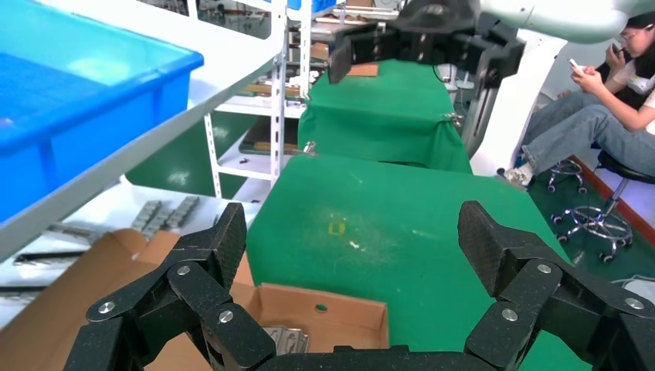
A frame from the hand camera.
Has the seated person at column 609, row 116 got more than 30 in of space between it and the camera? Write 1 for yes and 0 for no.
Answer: 1
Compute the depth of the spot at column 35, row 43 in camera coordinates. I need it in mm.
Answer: 391 mm
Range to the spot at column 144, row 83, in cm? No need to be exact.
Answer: 28 cm
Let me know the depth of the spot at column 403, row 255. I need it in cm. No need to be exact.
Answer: 59 cm
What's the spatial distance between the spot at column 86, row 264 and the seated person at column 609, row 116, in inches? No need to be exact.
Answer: 78 in
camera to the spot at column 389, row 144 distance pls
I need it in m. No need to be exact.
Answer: 1.32 m
